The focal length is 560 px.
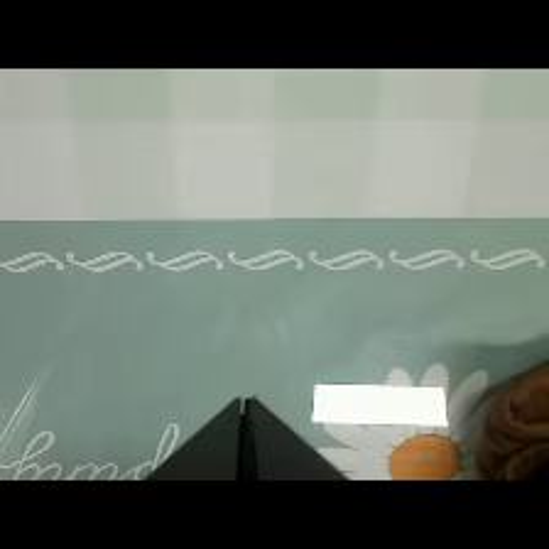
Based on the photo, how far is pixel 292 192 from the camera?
26.1 cm

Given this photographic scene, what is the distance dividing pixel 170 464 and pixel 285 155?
162mm

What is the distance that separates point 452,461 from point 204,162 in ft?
0.650

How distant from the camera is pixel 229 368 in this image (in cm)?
29.7

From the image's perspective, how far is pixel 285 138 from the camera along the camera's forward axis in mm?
250

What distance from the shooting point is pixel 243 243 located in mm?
272

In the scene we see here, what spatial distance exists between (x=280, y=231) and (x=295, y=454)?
0.476 feet

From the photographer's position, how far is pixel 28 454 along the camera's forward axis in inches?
12.79

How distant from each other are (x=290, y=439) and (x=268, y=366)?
141 millimetres

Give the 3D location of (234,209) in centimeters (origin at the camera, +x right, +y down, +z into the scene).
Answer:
(-0.2, -4.5, 26.5)

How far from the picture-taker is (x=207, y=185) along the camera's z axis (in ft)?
0.849

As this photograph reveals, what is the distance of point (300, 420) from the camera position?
30.6 cm

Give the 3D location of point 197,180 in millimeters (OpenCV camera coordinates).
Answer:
(-19, -57, 258)

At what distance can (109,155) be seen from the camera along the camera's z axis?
252 mm

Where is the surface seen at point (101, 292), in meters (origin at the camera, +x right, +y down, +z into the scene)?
(-0.069, -0.006, 0.283)

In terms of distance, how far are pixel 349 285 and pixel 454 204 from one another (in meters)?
0.061

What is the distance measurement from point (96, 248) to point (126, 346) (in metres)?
0.055

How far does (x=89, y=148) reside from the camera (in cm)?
25.0
